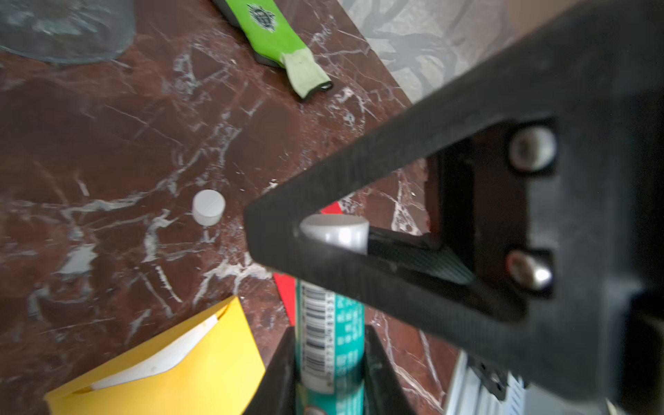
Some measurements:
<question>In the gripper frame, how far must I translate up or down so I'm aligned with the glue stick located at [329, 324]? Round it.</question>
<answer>3cm up.</answer>
